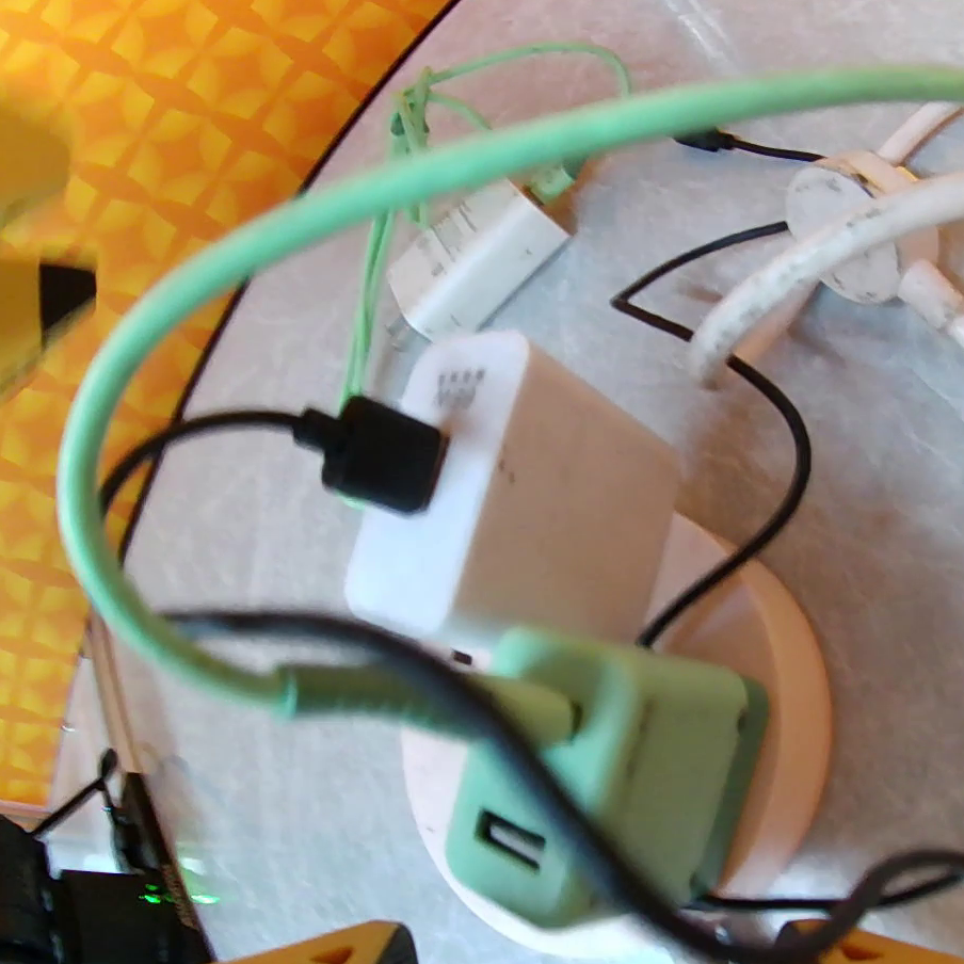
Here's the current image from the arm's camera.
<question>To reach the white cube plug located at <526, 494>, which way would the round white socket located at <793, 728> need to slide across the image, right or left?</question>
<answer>left</answer>
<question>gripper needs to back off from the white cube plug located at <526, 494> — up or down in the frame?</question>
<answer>down</answer>
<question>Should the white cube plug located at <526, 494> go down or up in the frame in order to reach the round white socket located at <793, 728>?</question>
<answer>down</answer>
